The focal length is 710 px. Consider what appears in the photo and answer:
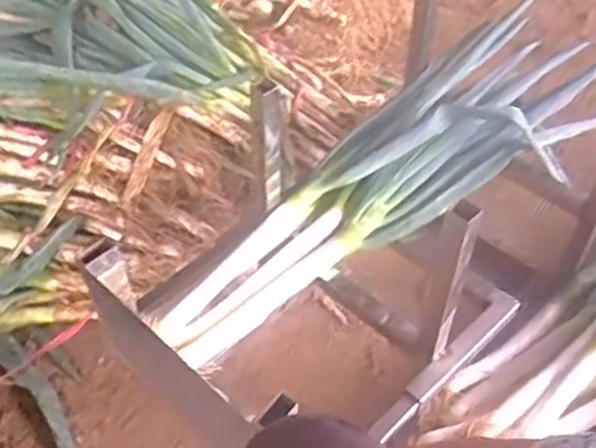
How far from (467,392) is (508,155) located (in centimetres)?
34.8

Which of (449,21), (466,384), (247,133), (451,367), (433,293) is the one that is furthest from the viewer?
(449,21)

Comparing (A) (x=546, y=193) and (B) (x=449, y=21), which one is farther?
(B) (x=449, y=21)

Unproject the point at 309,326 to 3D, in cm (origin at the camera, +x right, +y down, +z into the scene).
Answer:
(1.8, 15.9, 110.5)

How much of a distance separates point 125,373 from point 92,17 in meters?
0.573

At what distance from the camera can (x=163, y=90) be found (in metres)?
1.146

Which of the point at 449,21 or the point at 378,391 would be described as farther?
the point at 449,21

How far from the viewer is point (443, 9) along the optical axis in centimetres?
188.1

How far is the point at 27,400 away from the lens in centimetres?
100.1

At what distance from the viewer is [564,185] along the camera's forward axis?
1080mm

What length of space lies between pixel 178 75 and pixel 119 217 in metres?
0.252

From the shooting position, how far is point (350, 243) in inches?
37.54

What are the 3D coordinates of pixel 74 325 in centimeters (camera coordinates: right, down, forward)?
(-33.5, 15.2, 106.5)

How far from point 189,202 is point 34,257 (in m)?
0.252

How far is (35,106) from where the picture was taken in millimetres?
1173

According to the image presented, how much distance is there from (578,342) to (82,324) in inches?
27.73

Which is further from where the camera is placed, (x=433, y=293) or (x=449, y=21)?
(x=449, y=21)

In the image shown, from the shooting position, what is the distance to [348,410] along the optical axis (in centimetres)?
102.1

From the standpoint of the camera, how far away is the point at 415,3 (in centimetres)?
183.1

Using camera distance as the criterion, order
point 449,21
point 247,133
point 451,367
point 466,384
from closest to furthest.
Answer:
point 451,367, point 466,384, point 247,133, point 449,21

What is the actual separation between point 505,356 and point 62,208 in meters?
0.704

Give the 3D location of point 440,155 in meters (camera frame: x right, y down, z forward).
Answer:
(0.203, -0.097, 1.016)

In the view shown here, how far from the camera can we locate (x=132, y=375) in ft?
3.416
